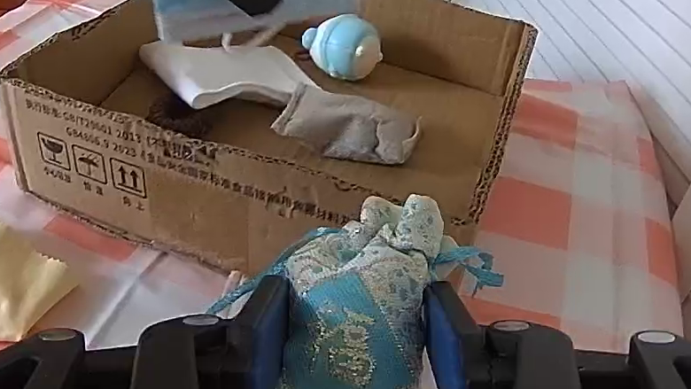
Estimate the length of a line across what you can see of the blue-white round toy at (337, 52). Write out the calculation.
True size ≈ 4.7 cm
Edges: (314, 64), (377, 32)
Size in pixels = sqrt((377 - 314)^2 + (64 - 32)^2) = 71 px
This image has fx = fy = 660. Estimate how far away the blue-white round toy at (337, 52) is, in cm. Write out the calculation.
Depth = focal length * true size / size in pixels = 660 * 4.7 / 71 = 43.7 cm
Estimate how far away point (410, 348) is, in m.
0.14
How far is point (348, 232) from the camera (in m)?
0.16
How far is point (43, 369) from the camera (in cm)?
8.4
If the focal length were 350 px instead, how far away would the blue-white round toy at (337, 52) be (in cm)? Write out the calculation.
Depth = focal length * true size / size in pixels = 350 * 4.7 / 71 = 23.2 cm
